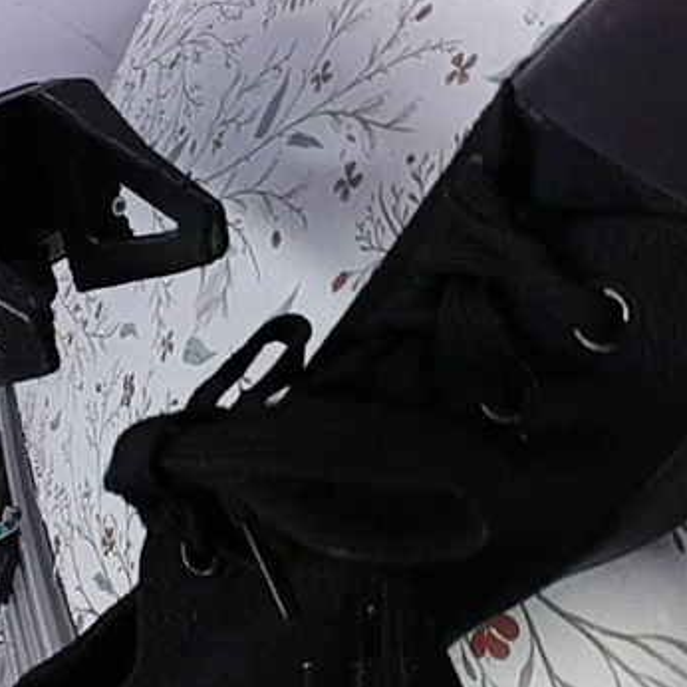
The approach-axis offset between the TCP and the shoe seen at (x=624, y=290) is 0.013 m.
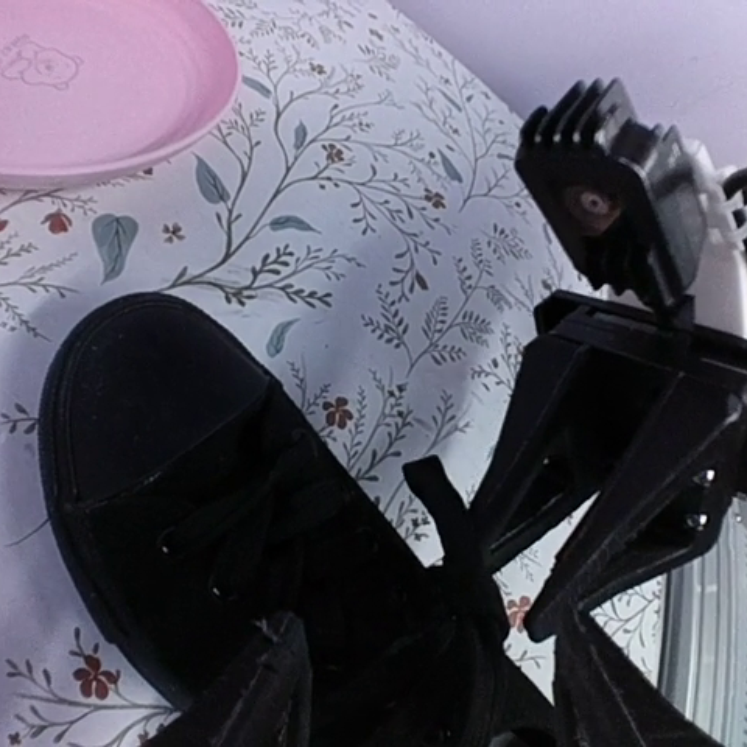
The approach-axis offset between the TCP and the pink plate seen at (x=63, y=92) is 0.154 m.
